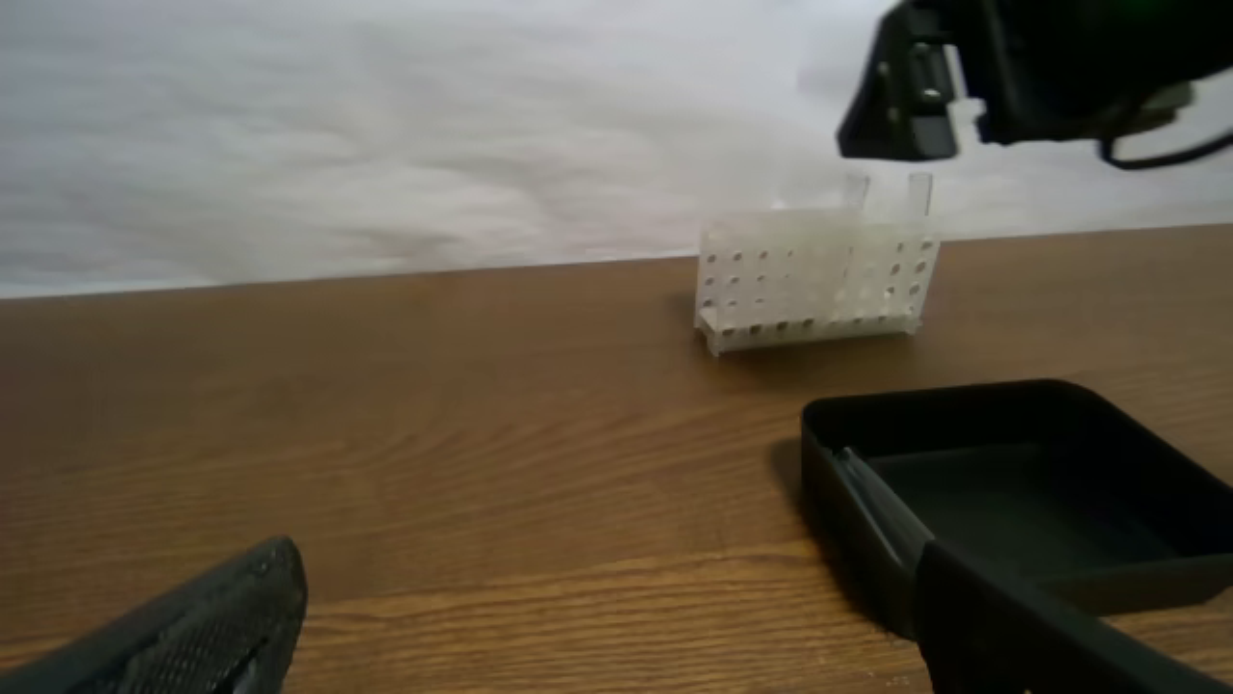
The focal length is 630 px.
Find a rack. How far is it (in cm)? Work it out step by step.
Pixel: (819, 286)
Edge pixels: (699, 275), (938, 249)
Span in pixels = √((938 - 699)² + (275 - 249)²) = 240 px
Physical span ≈ 18.2 cm
Distance = focal length × physical span / span in pixels = 630 × 18.2 / 240 = 47.8 cm
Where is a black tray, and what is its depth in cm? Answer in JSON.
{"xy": [1002, 490], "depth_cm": 35.2}
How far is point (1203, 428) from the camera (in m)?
0.40
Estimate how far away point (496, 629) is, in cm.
28.0
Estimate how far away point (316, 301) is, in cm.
56.6
